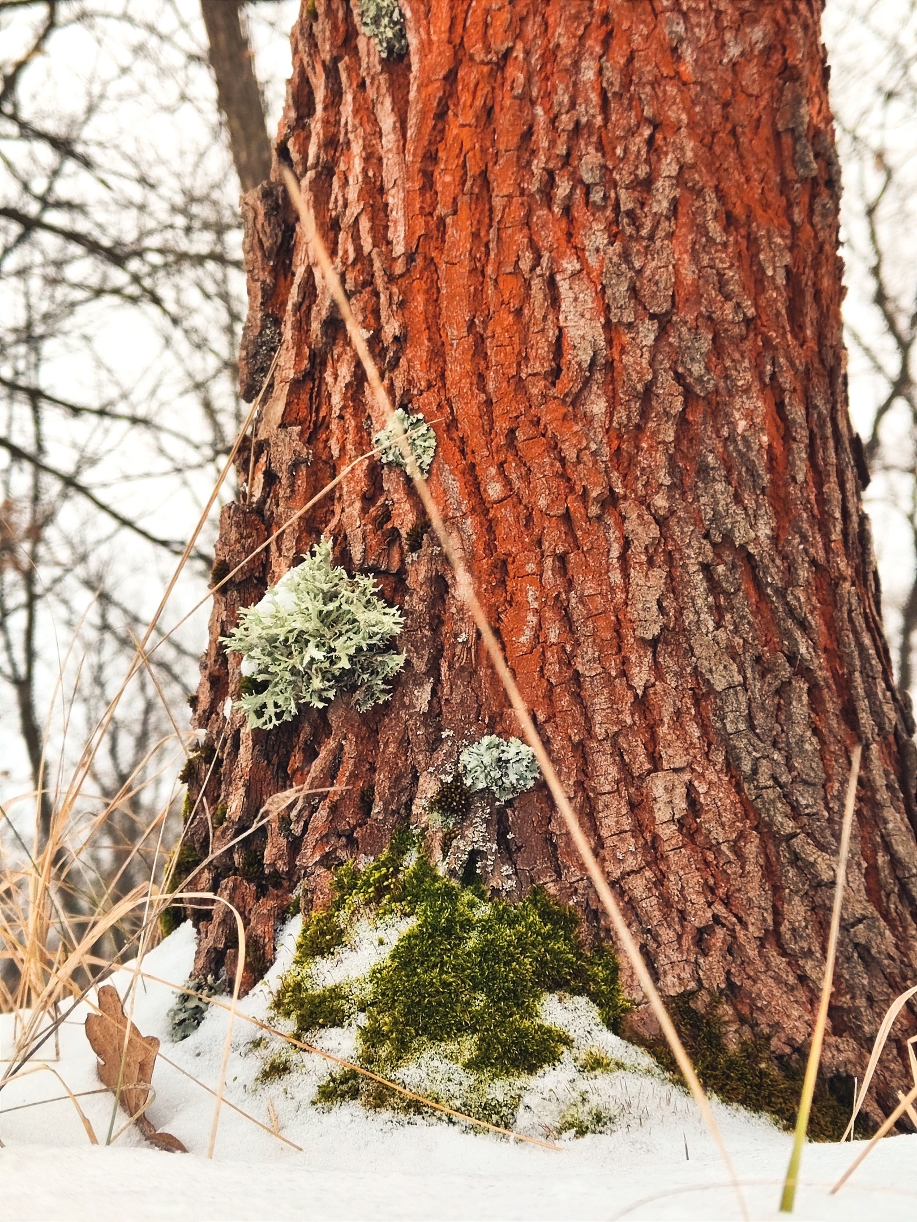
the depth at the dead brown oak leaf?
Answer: 45.7 centimetres.
